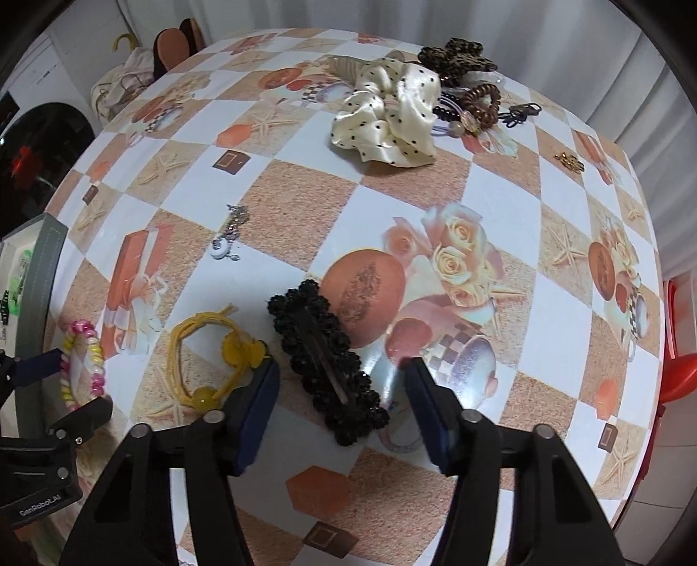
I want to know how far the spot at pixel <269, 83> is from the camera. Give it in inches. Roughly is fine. Roughly 8 in.
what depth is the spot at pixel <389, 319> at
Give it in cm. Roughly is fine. Roughly 13 cm.
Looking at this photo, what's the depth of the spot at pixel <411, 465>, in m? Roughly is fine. Roughly 0.11 m.
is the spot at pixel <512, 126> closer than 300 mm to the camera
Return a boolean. True
